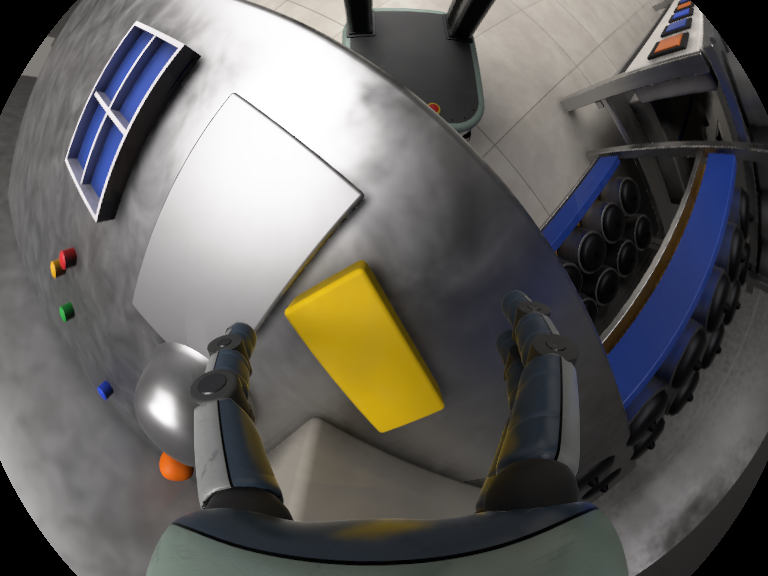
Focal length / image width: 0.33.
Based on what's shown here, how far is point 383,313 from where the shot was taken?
0.152 m

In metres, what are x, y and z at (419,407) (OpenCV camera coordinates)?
(0.027, 0.091, 0.178)

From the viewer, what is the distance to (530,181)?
38.62 inches

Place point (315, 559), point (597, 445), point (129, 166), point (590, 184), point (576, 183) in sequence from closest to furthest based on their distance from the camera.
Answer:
1. point (315, 559)
2. point (129, 166)
3. point (597, 445)
4. point (590, 184)
5. point (576, 183)

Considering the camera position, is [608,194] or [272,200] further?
[608,194]

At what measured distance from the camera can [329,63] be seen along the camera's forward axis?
0.126 m

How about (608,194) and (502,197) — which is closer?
(502,197)

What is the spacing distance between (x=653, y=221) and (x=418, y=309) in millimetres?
2132

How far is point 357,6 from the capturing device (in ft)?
1.328

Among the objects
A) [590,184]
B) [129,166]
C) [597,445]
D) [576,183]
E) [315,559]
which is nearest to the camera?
[315,559]

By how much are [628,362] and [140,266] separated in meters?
0.789

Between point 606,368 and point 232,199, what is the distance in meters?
0.420

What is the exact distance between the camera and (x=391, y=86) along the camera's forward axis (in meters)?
0.134

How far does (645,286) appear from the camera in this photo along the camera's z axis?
15.50 inches

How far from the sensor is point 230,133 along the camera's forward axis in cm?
12.8

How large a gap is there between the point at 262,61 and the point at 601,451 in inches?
29.65

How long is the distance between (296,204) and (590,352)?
0.314 meters

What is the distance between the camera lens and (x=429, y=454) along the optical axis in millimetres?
243

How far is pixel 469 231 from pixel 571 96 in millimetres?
1357

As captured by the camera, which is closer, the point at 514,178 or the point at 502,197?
the point at 502,197

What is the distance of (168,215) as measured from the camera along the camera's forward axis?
14.2cm

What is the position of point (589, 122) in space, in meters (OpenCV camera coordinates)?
(1.135, -0.914, 0.856)

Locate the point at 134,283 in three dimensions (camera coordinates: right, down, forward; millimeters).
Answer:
(-255, -5, 170)
